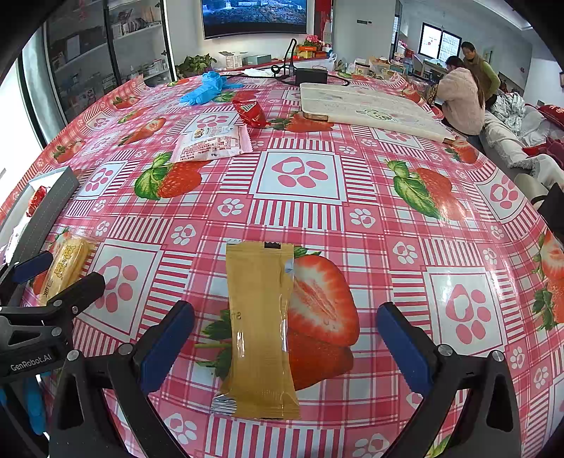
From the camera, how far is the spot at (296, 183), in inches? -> 6.7 inches
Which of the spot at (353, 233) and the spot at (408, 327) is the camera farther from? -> the spot at (353, 233)
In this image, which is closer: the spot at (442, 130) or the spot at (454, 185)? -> the spot at (454, 185)
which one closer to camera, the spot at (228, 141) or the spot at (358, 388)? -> the spot at (358, 388)
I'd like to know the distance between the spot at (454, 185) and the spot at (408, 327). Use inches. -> 7.7 inches
